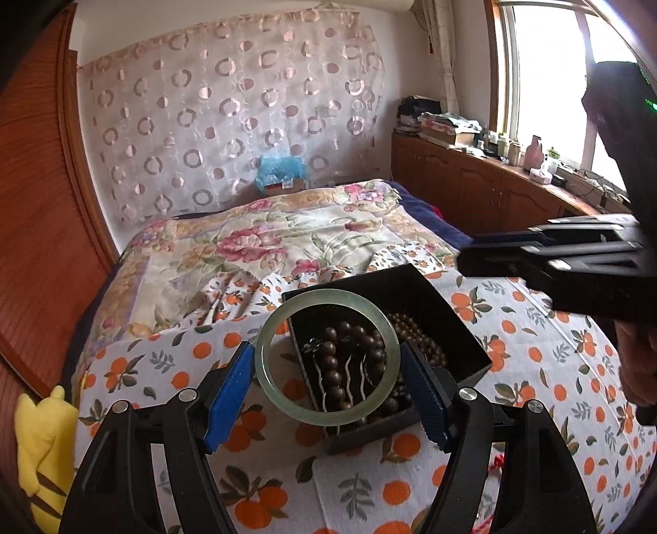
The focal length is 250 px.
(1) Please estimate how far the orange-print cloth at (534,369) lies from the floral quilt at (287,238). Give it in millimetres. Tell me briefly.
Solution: 895 millimetres or so.
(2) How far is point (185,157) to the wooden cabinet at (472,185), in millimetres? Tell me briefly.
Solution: About 1950 millimetres, straight-line.
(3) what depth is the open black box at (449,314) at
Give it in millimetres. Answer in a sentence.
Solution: The camera is 192 millimetres from the open black box at (449,314).
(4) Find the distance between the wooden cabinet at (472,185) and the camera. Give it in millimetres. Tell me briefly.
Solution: Maybe 1290 millimetres.
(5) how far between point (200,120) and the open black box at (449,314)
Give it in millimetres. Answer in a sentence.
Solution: They're about 1910 millimetres apart.
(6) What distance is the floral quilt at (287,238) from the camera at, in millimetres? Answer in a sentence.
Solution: I'd say 960 millimetres.
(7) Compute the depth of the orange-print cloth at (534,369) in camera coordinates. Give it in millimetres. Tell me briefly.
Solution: Depth: 187 millimetres.
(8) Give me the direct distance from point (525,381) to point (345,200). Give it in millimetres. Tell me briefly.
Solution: About 1156 millimetres apart.
